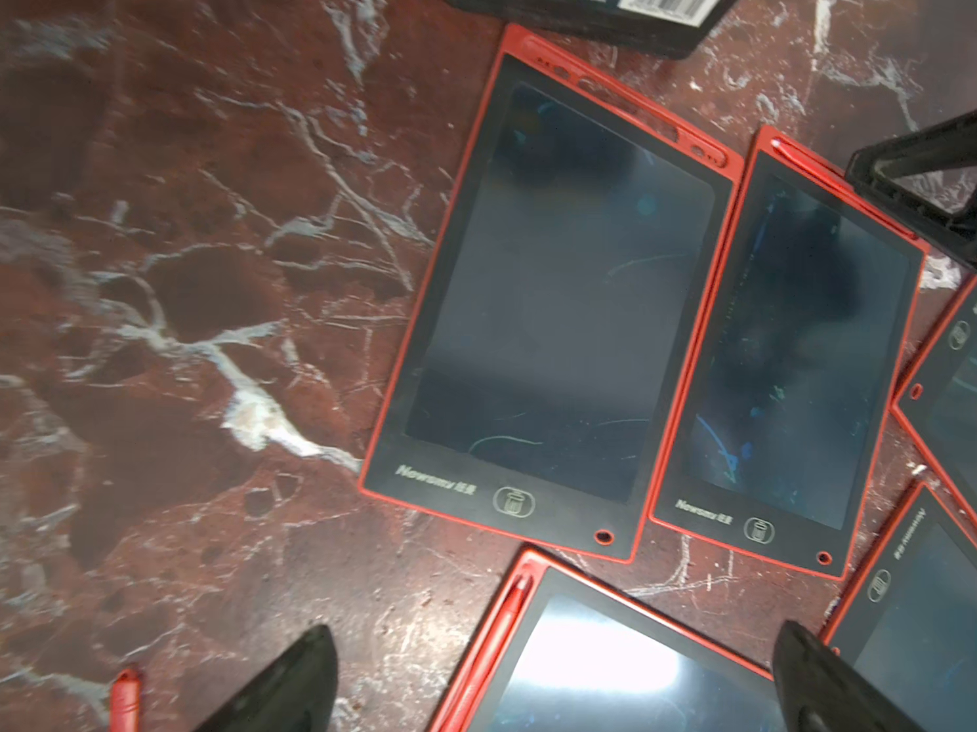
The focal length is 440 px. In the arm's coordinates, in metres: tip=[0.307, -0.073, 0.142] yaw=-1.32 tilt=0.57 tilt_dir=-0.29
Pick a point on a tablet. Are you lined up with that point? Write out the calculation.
Tablet: at (522, 427)
Spot straight below the gripper: (474, 506)
Offset right in the picture ≈ 0.023 m
Offset up in the picture ≈ 0.034 m
Picture right, in the arm's axes = (cos(yaw), sin(yaw)) = (cos(-1.32), sin(-1.32)) = (0.248, -0.969)
Picture up, in the arm's axes = (-sin(yaw), cos(yaw)) = (0.969, 0.248)
Move = offset right × picture right + offset up × picture up = 0.023 × (0.248, -0.969) + 0.034 × (0.969, 0.248) = (0.039, -0.014) m
Target = tip + move = (0.307, -0.073) + (0.039, -0.014) = (0.346, -0.087) m
Distance to move = √(0.039² + (-0.014)²) = 0.041 m
Lined up (within 0.02 m)? 0.041 ≥ 0.02, so no
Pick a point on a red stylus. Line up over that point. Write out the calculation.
Red stylus: at (124, 695)
Spot straight below the gripper: (474, 506)
Offset right in the picture ≈ -0.139 m
Offset up in the picture ≈ -0.062 m
Picture right, in the arm's axes = (cos(yaw), sin(yaw)) = (cos(-1.32), sin(-1.32)) = (0.248, -0.969)
Picture up, in the arm's axes = (-sin(yaw), cos(yaw)) = (0.969, 0.248)
Move = offset right × picture right + offset up × picture up = -0.139 × (0.248, -0.969) + (-0.062) × (0.969, 0.248) = (-0.095, 0.119) m
Target = tip + move = (0.307, -0.073) + (-0.095, 0.119) = (0.212, 0.046) m
Distance to move = √((-0.095)² + 0.119²) = 0.152 m
Lined up before moving (within 0.02 m)? 0.152 ≥ 0.02, so no
